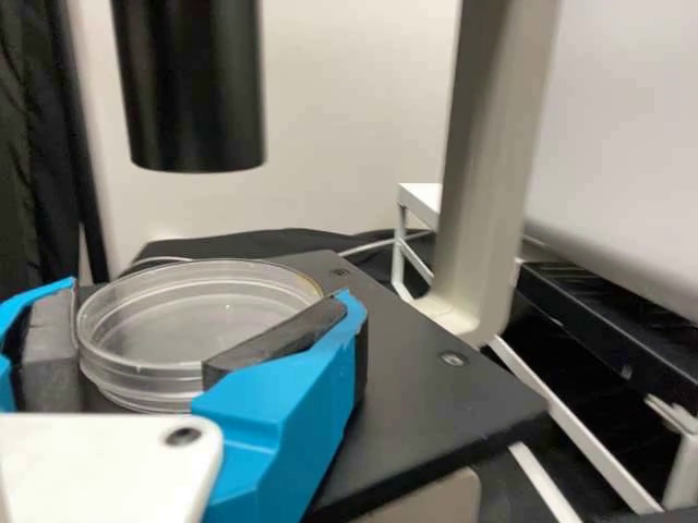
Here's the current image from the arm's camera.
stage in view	yes
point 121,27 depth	13.4 cm
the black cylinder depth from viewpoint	13.5 cm
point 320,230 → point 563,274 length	59.0 cm
